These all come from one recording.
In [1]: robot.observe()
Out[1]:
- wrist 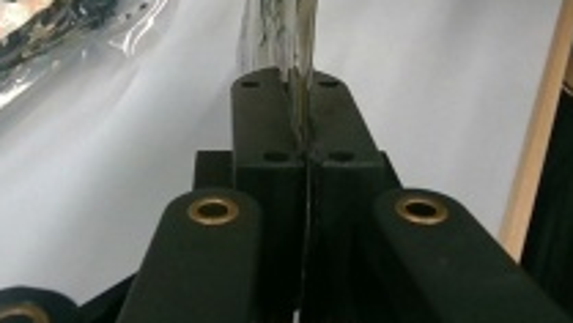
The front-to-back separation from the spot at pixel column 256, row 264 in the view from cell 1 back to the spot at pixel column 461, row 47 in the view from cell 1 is 0.230 metres.
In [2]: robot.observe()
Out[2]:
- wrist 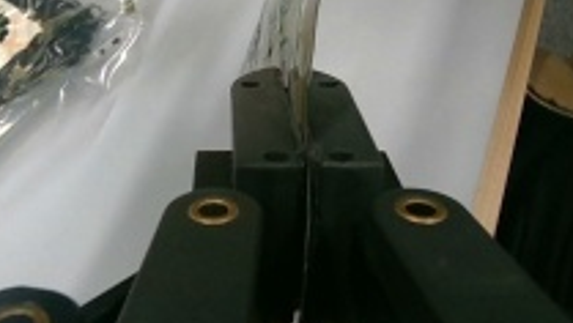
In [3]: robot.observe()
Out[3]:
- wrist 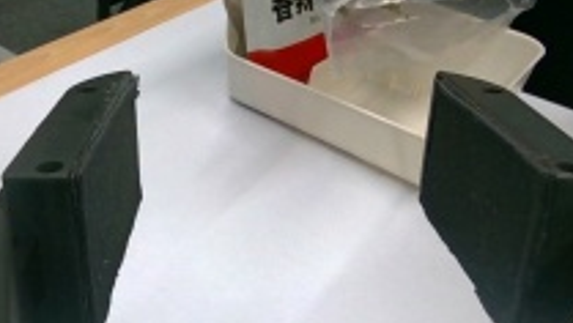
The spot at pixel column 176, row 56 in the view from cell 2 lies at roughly 0.296 metres from the camera.
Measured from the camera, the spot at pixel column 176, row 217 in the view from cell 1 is 0.078 metres away.
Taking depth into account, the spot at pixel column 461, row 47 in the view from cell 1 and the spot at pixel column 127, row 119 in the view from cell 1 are 0.167 metres apart.
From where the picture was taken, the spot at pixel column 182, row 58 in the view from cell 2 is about 0.296 metres away.
